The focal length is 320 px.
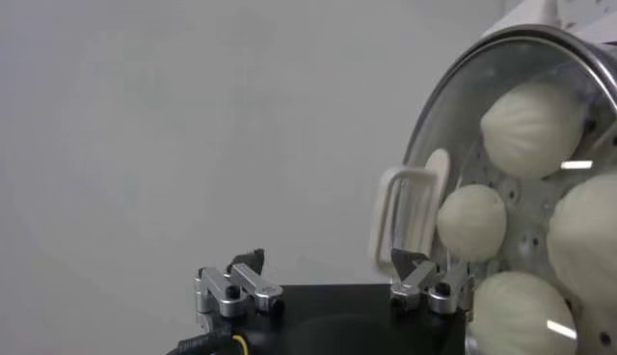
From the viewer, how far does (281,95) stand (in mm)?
551

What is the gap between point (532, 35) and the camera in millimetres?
244

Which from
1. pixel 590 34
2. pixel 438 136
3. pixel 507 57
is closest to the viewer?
pixel 507 57

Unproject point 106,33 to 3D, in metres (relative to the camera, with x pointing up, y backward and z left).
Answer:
(0.251, -0.536, 0.351)

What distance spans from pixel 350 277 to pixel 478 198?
0.311m

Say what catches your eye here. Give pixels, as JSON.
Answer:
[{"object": "handle", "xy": [383, 214]}]

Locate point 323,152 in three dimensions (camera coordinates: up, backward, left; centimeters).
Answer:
(4.8, -55.4, -2.1)

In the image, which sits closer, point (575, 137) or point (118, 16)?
point (575, 137)

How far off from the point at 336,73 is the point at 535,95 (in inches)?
14.55

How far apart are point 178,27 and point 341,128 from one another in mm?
331

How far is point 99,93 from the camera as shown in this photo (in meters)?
0.534

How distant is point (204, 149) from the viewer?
21.28 inches

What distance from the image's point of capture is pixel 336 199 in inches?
21.79

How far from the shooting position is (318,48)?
1.828 ft

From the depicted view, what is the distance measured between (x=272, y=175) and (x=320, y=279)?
0.649 ft

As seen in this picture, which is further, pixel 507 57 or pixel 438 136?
pixel 438 136

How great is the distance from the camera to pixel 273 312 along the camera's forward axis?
0.156 m

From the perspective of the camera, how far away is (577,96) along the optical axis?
22.9cm
